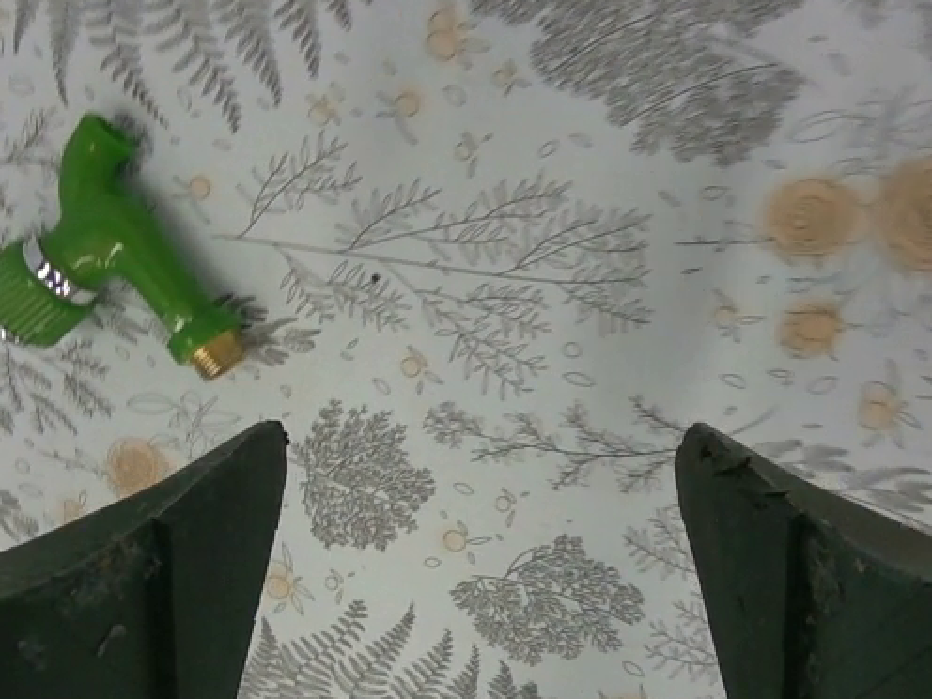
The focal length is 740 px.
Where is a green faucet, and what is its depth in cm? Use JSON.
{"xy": [38, 286], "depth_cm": 26.4}
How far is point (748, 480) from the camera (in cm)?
11.2
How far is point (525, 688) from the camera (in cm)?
30.2
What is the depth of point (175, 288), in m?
0.272
